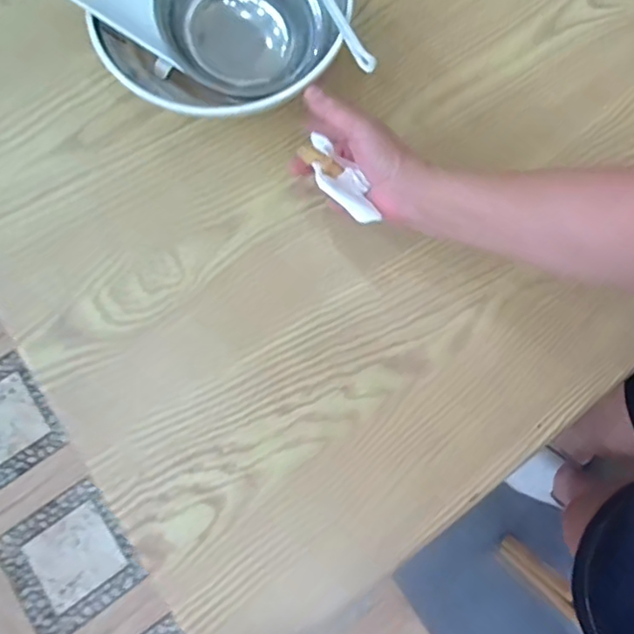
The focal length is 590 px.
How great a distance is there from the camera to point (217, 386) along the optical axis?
54.5cm

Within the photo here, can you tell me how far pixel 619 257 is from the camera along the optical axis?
1.132 ft

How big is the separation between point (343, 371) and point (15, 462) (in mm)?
989

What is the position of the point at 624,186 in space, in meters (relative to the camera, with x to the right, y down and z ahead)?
(0.188, -0.080, 0.327)

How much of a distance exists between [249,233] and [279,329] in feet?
0.300

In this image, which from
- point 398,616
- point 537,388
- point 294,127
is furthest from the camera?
point 398,616

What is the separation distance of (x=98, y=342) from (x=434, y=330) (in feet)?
0.933

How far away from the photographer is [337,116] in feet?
1.466

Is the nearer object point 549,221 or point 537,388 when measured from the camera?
point 549,221

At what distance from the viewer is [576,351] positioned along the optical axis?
19.73 inches

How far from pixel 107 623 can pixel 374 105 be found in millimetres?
1109

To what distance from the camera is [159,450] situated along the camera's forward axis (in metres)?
0.542

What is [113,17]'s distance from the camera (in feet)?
1.629

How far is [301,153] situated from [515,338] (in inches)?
9.67

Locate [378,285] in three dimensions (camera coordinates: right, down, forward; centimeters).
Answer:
(5.9, -3.1, 53.7)

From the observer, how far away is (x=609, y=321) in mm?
492

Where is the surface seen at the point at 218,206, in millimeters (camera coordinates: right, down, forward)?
(-85, -105, 567)

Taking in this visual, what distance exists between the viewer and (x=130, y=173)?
57.8cm

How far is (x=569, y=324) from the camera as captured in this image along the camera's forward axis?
0.503 metres

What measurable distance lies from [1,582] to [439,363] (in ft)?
3.564

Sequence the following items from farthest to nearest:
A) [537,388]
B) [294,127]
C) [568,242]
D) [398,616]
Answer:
[398,616] → [294,127] → [537,388] → [568,242]

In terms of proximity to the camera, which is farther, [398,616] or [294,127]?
[398,616]

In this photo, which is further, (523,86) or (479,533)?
(479,533)
